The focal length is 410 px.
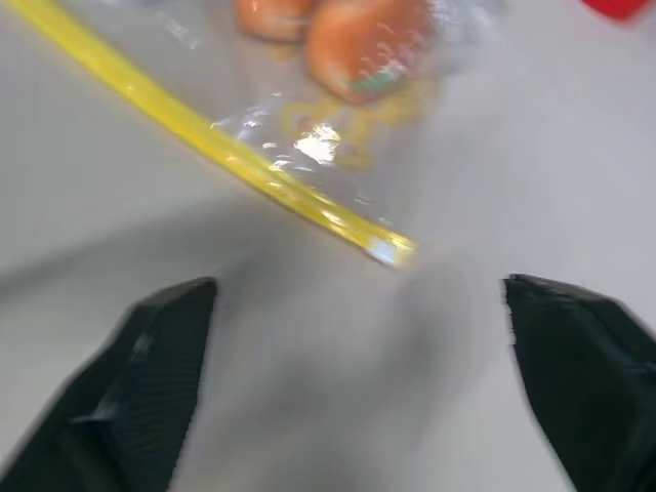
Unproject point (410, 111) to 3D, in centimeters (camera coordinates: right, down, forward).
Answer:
(4.1, -6.5, 18.8)

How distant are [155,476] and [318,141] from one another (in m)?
0.13

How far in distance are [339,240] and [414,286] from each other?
0.03 meters

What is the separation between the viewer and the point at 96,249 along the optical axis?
0.11 meters

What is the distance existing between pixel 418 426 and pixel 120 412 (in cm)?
9.2

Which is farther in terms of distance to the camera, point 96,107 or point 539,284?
point 96,107

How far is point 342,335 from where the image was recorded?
131 mm

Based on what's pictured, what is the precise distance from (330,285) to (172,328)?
71mm

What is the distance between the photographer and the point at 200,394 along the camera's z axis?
8.4 cm

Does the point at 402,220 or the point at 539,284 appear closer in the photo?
the point at 539,284

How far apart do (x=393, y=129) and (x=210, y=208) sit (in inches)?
3.68

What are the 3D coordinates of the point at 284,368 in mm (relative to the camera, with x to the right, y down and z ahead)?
(-10, 33, 113)

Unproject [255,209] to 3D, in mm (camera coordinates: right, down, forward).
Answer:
(-23, -14, 139)

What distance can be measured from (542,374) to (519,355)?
1.1 centimetres

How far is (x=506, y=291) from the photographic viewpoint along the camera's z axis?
3.82 inches

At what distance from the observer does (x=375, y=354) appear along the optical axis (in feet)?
0.43

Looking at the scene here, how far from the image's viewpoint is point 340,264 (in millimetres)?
144

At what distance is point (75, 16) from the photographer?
0.14m

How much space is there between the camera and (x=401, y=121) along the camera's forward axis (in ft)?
0.60

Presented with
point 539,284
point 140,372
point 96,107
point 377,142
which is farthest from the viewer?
point 377,142

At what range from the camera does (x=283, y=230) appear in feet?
0.46

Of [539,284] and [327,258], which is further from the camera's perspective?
[327,258]

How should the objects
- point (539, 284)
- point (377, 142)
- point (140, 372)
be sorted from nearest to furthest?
1. point (140, 372)
2. point (539, 284)
3. point (377, 142)
